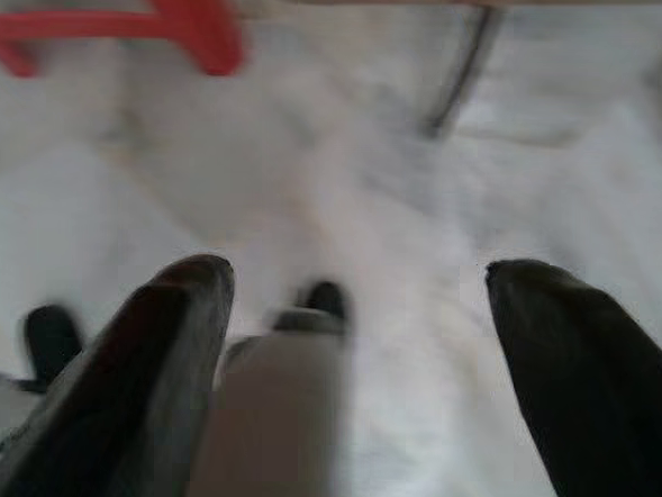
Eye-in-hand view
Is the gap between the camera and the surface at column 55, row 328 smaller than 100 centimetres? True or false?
True.

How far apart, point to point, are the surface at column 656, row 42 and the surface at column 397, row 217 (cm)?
65.6 centimetres.

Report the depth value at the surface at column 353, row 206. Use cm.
64.7 centimetres.

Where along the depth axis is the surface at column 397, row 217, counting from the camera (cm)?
64.8 centimetres.

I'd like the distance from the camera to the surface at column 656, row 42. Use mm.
844 millimetres.

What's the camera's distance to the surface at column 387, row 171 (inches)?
25.5 inches.

